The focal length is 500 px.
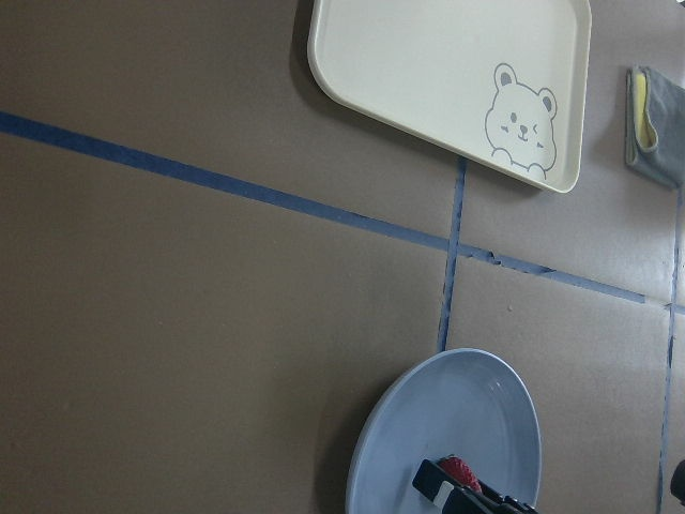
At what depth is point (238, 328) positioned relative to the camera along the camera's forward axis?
1.007 ft

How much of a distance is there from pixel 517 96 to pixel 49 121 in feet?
1.25

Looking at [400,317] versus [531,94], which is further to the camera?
[531,94]

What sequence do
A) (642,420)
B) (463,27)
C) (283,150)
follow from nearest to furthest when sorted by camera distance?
(283,150) → (463,27) → (642,420)

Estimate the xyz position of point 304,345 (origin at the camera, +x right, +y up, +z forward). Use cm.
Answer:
(-2.6, -5.7, 33.2)

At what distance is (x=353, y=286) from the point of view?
0.36 metres

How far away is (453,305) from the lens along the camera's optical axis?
410 mm

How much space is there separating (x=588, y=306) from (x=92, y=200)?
1.548 feet

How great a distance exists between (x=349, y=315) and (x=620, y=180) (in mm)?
393

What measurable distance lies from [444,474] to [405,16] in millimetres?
348

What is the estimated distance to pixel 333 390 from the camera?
34.5 centimetres

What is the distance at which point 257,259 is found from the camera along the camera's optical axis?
1.033 ft

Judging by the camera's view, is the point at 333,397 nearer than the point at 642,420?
Yes

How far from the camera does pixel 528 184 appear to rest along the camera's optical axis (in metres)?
0.47

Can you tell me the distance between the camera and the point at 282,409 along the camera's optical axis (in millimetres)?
322

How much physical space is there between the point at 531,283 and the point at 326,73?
27.1 cm

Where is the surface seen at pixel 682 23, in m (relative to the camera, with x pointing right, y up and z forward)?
(0.453, 0.316, 0.659)

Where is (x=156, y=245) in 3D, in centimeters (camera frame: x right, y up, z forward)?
(-10.5, 0.8, 28.1)

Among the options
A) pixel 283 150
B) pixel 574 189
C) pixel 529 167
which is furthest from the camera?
pixel 574 189

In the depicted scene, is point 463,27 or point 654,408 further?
point 654,408

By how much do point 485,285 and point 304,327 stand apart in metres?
0.18

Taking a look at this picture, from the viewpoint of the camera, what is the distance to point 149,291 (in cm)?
27.8

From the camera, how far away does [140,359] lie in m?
0.28
